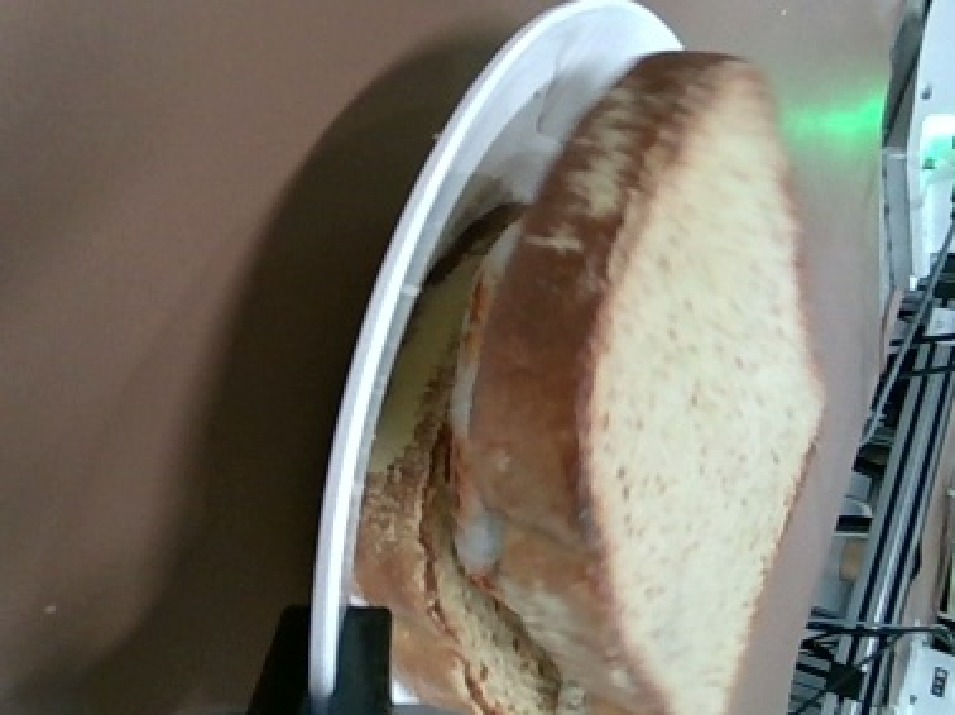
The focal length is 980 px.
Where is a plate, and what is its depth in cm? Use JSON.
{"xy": [516, 117], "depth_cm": 19.5}
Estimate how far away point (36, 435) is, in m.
0.137
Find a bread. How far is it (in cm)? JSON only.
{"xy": [640, 385], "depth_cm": 15.5}
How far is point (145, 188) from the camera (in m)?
0.147
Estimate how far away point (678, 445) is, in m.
0.168
